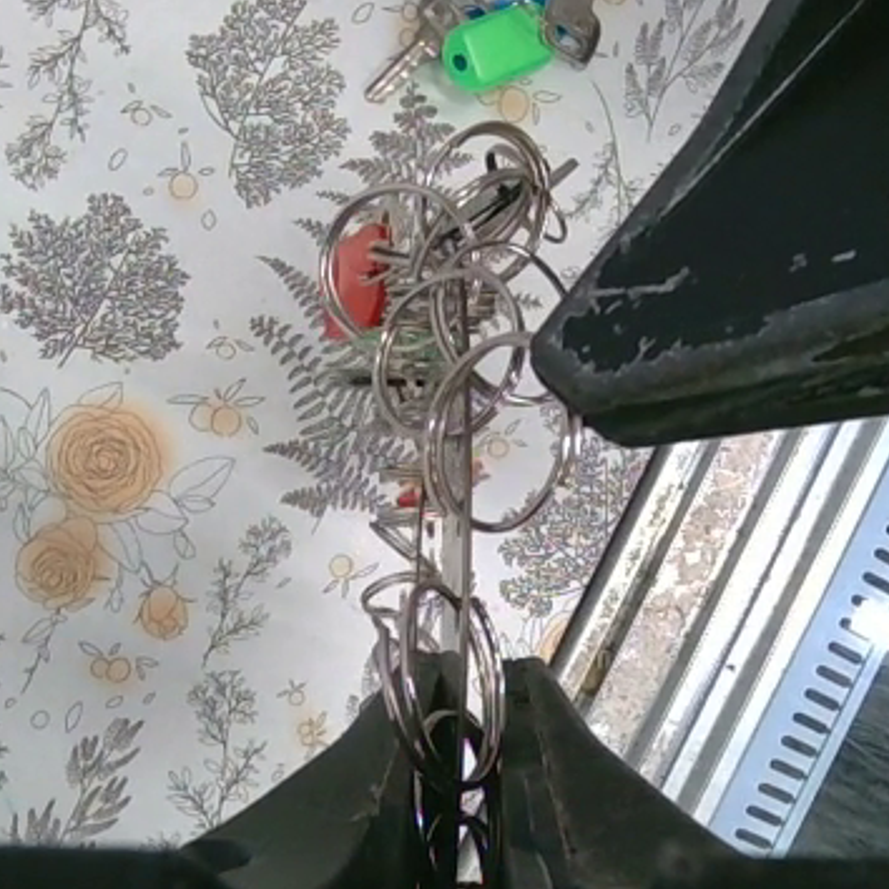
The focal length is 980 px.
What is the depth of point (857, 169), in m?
0.085
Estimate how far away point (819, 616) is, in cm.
40.7
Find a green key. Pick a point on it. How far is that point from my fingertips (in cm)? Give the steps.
Where the fingertips would meet: pixel (460, 673), depth ≈ 14.9 cm
Green key: pixel (498, 46), depth ≈ 33.8 cm
Ahead = object depth - fingertip depth = 33.8 - 14.9 = 18.9 cm
Right of the fingertips ≈ 0.8 cm
Down from the fingertips ≈ -19.4 cm
Total distance = √(ahead² + right² + down²) = √(18.9² + 0.8² + (-19.4)²) = 27.1 cm
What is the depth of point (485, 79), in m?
0.338
